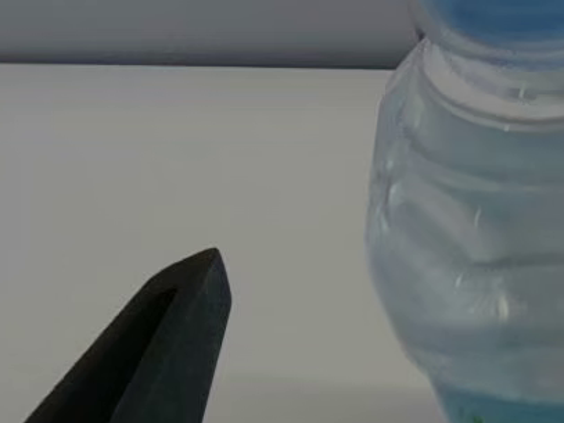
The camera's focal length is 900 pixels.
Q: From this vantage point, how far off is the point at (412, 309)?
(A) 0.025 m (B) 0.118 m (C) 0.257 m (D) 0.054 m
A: (B) 0.118 m
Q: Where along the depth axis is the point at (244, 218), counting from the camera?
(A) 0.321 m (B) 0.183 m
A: (A) 0.321 m
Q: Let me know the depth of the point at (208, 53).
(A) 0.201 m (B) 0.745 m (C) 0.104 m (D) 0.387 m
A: (D) 0.387 m
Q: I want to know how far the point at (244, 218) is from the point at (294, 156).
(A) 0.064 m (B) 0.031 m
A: (B) 0.031 m
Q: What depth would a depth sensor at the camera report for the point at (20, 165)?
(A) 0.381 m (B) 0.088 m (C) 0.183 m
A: (A) 0.381 m
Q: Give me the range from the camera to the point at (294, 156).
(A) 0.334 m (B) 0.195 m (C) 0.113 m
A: (A) 0.334 m
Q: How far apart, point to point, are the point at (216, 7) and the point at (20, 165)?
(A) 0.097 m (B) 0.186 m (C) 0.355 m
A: (A) 0.097 m
